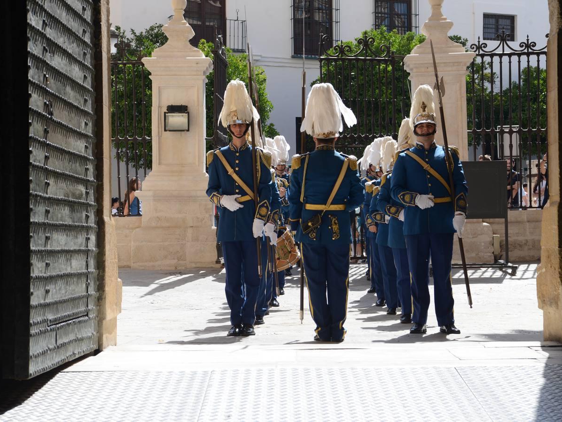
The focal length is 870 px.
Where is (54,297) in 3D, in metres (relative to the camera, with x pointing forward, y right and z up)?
(4.59, -1.20, -0.46)

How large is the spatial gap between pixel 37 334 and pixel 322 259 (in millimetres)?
2914

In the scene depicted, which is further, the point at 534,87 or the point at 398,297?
the point at 534,87

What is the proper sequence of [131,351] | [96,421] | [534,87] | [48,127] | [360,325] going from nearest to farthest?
[96,421] < [48,127] < [131,351] < [360,325] < [534,87]

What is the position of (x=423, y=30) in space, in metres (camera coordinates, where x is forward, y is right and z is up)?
(13.55, 2.22, 2.82)

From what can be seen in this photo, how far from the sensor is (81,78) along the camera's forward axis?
5.25 metres

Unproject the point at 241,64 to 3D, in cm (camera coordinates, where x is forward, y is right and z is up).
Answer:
(3093, -141, 521)

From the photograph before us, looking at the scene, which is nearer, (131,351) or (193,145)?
(131,351)

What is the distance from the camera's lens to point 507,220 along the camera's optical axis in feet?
43.6

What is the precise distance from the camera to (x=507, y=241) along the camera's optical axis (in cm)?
1301

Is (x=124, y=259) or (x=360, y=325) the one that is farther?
(x=124, y=259)

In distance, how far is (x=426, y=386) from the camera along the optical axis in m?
4.32

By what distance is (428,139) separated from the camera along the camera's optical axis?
755 cm

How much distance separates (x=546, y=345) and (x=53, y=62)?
3442mm

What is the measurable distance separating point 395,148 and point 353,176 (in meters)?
2.70

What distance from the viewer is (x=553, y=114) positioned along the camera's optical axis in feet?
18.7

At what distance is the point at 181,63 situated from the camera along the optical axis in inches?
556

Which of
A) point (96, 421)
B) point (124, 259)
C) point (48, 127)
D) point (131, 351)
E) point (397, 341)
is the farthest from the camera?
point (124, 259)

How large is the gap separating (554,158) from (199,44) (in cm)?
2539

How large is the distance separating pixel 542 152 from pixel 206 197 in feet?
52.3

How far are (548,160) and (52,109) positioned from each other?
3.30 metres

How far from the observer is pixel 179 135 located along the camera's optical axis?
14.1 m

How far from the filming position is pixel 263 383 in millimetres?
4410
